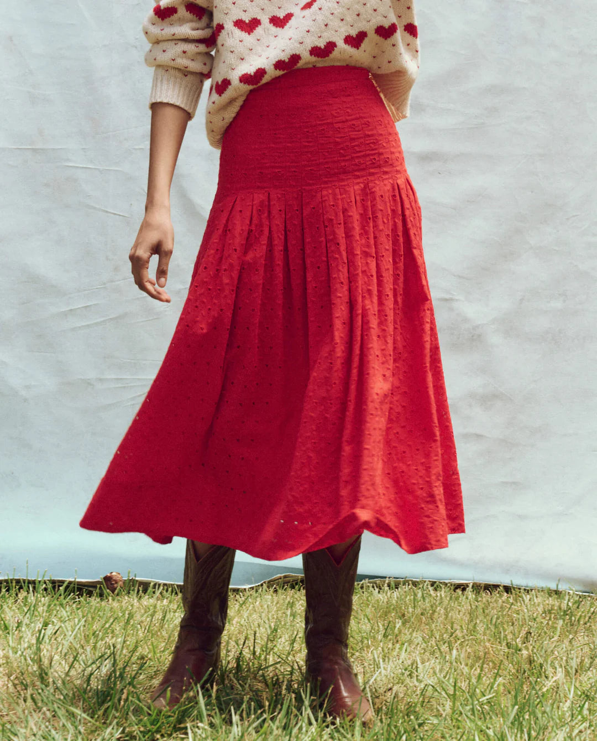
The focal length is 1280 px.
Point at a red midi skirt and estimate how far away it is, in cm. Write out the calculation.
Position in the image: (297, 347)
Opposite edges: (264, 558), (341, 65)
Size in the image = sqrt((341 - 264)^2 + (558 - 65)^2) = 499 px
Physical size: about 82.0 cm
Distance = focal length * physical size / size in the image = 1280 * 82.0 / 499 = 210.3 cm
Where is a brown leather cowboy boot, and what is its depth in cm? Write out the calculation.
Position in the image: (332, 631)
Opposite edges: (325, 548), (339, 714)
Size in the image = sqrt((339 - 325)^2 + (714 - 548)^2) = 167 px
Physical size: about 28.3 cm
Distance = focal length * physical size / size in the image = 1280 * 28.3 / 167 = 216.9 cm
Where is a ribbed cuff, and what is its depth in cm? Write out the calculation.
Position in the image: (177, 88)
Opposite edges: (152, 81), (200, 96)
Size in the image = sqrt((200 - 152)^2 + (96 - 81)^2) = 50 px
Physical size: about 8.5 cm
Distance = focal length * physical size / size in the image = 1280 * 8.5 / 50 = 217.6 cm
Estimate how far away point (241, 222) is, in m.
2.14
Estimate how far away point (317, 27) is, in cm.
210.0
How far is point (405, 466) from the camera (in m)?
2.08
